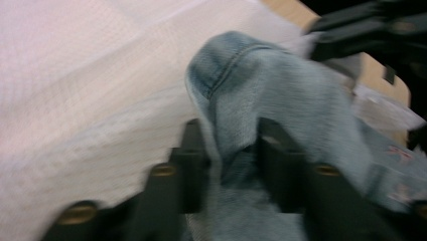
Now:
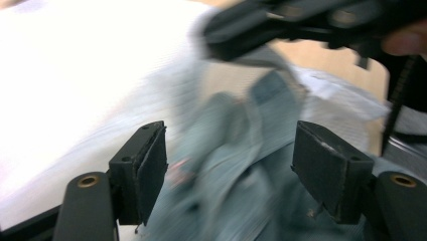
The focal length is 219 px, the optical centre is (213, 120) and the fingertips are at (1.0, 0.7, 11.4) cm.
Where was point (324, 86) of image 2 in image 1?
[370, 94]
